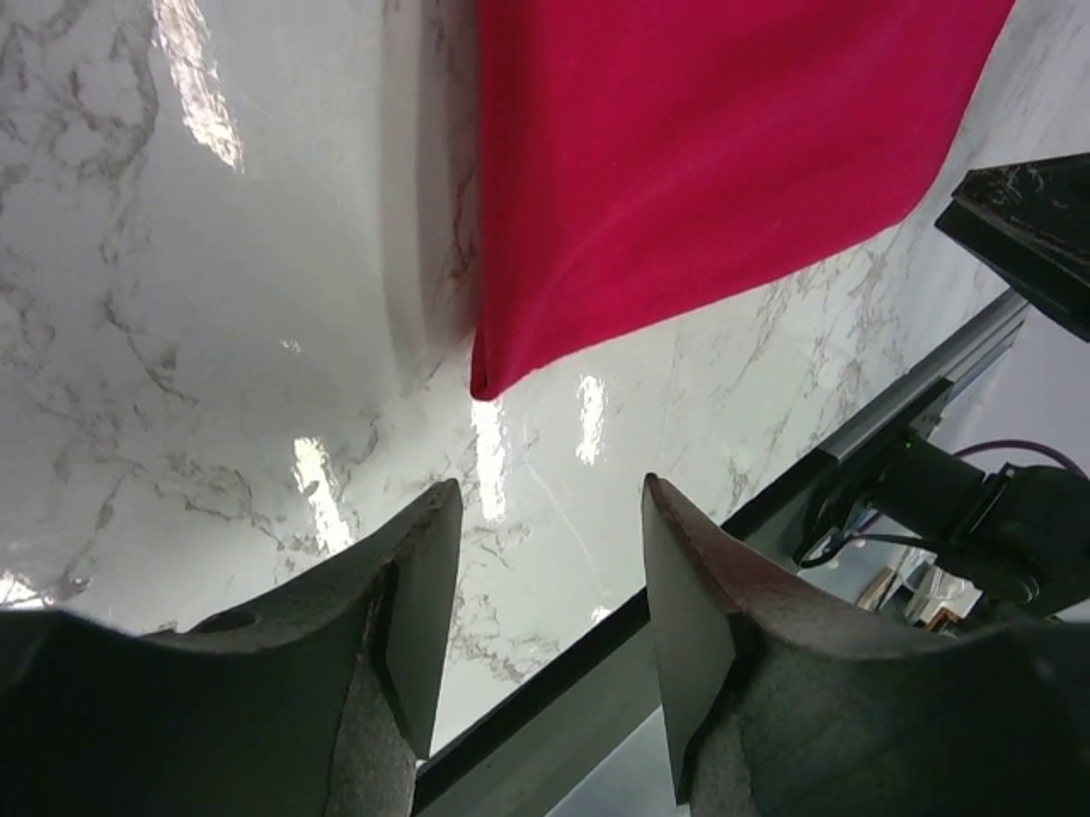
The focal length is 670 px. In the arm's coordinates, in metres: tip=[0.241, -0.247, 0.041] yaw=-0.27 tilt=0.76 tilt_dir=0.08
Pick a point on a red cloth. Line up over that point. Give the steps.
Red cloth: at (683, 152)
Going straight down, the gripper lands at: (455, 423)
Gap right in the picture: about 0.054 m
Gap up in the picture: about 0.062 m
Picture right, in the arm's axes = (cos(yaw), sin(yaw)) = (cos(-0.27), sin(-0.27)) = (0.964, -0.267)
Picture up, in the arm's axes = (-sin(yaw), cos(yaw)) = (0.267, 0.964)
Move = gap right * picture right + gap up * picture up = 0.054 * (0.964, -0.267) + 0.062 * (0.267, 0.964) = (0.069, 0.045) m
New position = tip + move = (0.241, -0.247) + (0.069, 0.045) = (0.310, -0.202) m
Distance to move = sqrt(0.069^2 + 0.045^2) = 0.082 m
Lined up before moving (within 0.02 m)? 0.082 >= 0.02, so no
